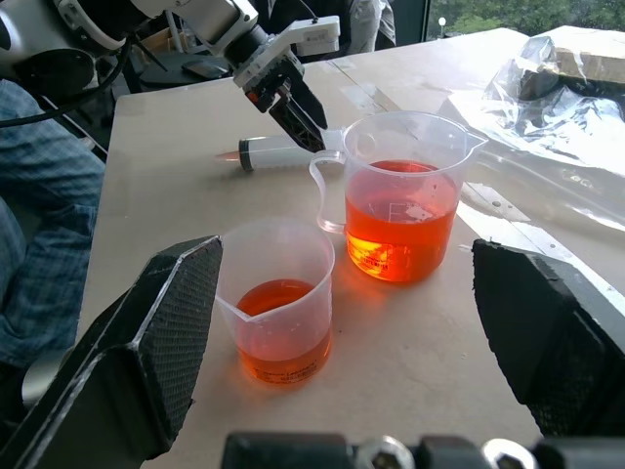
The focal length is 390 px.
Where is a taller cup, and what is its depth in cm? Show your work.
Position in the image: (406, 160)
Endpoints: (356, 265), (413, 112)
Apparent size = sqrt((413 - 356)^2 + (265 - 112)^2) = 163 px
True size ≈ 13.0 cm
Depth = focal length * true size / apparent size = 390 * 13.0 / 163 = 31.1 cm
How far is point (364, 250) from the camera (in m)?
0.303
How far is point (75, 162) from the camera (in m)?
0.839
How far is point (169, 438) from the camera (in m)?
0.069
